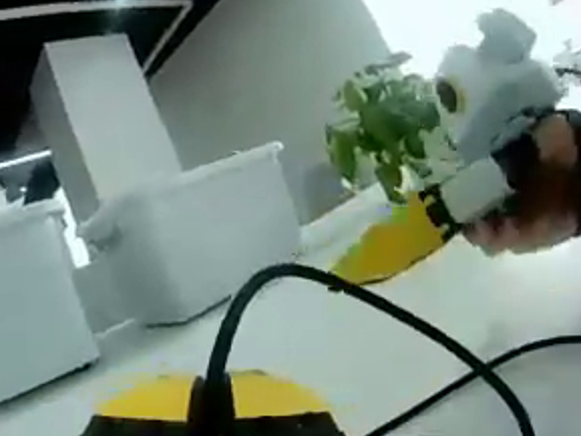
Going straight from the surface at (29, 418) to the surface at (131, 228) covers 35cm.
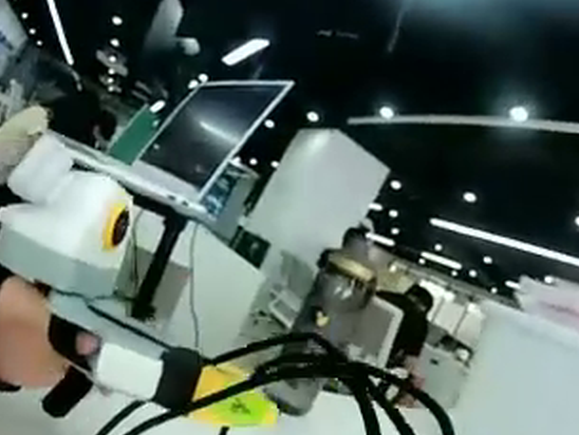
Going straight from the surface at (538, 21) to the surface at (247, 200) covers 480cm.
